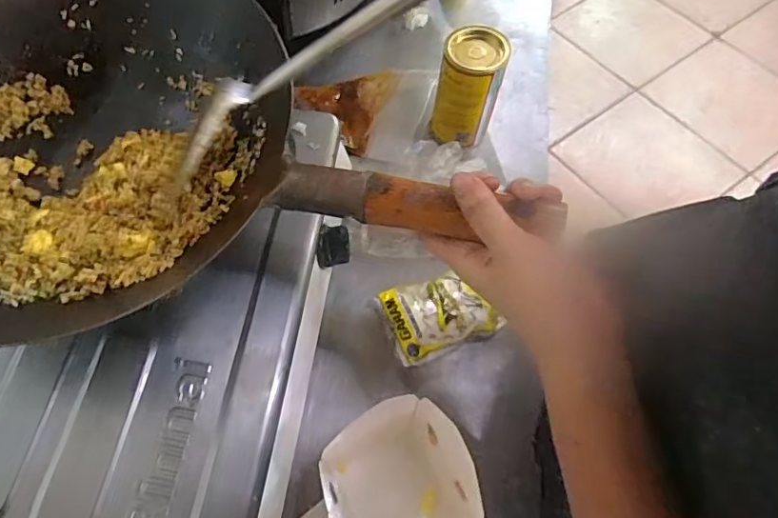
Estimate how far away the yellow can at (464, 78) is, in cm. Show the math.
Edges: (485, 26), (462, 147)
Real span ≈ 14.7 cm
Span in pixels = √((485 - 462)² + (147 - 26)²) = 123 px
Focal length ≈ 530 px
Depth = focal length · real span / span in pixels = 530 · 14.7 / 123 = 63.3 cm
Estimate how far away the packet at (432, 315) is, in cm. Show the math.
Edges: (397, 357), (503, 319)
Real span ≈ 11.7 cm
Span in pixels = √((503 - 397)² + (357 - 319)²) = 113 px
Depth = focal length · real span / span in pixels = 530 · 11.7 / 113 = 54.9 cm
